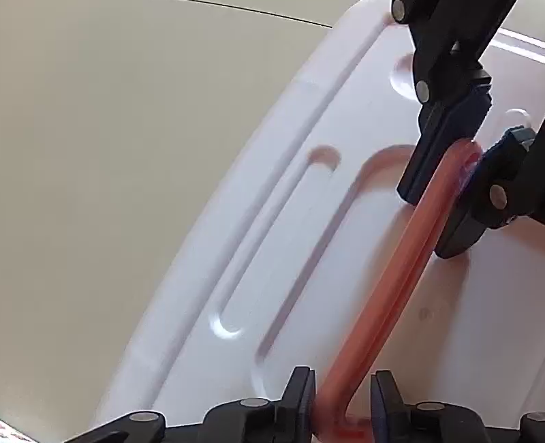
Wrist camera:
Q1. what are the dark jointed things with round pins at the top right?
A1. They look like the fingers of another gripper.

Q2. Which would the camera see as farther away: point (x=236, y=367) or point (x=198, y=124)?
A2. point (x=198, y=124)

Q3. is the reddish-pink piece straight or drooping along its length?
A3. Mostly straight

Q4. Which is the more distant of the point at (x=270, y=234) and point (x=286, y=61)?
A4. point (x=286, y=61)

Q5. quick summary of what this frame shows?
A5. Two black grippers are at either end of a reddish-pink strip, over a white molded plastic piece with grooves on a beige surface.

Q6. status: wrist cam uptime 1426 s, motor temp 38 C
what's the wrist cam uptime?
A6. The wrist cam uptime is 1426 s.

